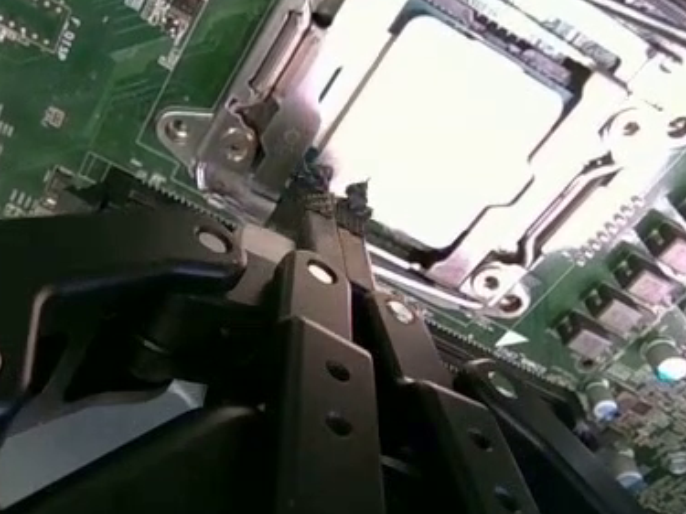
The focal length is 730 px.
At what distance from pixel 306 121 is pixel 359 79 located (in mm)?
14

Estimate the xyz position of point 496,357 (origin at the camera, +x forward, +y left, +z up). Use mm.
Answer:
(200, -41, -27)

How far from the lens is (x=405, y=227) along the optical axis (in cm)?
16.8

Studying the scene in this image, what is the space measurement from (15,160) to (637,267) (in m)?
0.149

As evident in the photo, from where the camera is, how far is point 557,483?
10.6 centimetres

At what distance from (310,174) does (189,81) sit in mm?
33

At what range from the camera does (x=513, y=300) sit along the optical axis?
192mm

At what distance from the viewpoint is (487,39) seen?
148 millimetres

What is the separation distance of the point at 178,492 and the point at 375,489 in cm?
2.0

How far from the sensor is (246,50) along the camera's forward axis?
150 millimetres

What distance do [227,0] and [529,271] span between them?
97 millimetres

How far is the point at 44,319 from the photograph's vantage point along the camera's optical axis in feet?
0.271

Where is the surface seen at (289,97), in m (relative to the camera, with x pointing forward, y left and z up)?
(0.150, 0.011, 0.033)

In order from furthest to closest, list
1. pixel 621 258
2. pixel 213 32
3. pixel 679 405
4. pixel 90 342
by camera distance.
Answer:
pixel 679 405
pixel 621 258
pixel 213 32
pixel 90 342

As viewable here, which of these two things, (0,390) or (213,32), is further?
(213,32)

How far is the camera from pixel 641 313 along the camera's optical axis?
7.57 inches

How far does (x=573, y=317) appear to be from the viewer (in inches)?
7.60

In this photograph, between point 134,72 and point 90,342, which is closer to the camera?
point 90,342

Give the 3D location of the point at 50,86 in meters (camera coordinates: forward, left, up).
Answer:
(0.152, 0.064, 0.037)

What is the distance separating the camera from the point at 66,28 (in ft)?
0.478

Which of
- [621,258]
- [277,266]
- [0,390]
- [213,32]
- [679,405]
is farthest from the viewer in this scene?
[679,405]

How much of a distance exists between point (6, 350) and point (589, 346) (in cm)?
15.5
